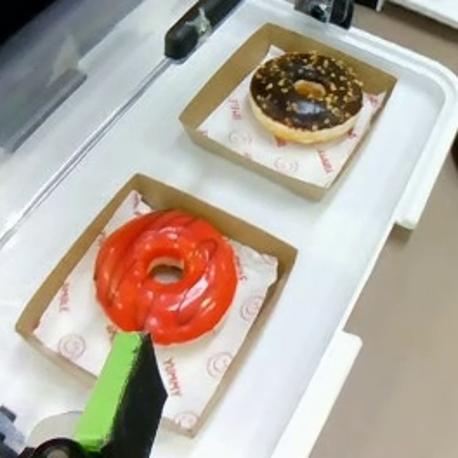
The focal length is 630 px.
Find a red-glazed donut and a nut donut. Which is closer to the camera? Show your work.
Red-glazed donut: pixel (179, 311), depth ≈ 37.1 cm
Nut donut: pixel (306, 94), depth ≈ 51.2 cm
Comparison: 37.1 < 51.2
Answer: red-glazed donut
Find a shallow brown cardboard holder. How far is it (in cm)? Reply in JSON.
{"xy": [163, 198], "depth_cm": 43.6}
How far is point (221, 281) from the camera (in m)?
0.389
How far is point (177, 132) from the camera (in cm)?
50.6
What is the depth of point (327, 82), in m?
0.521
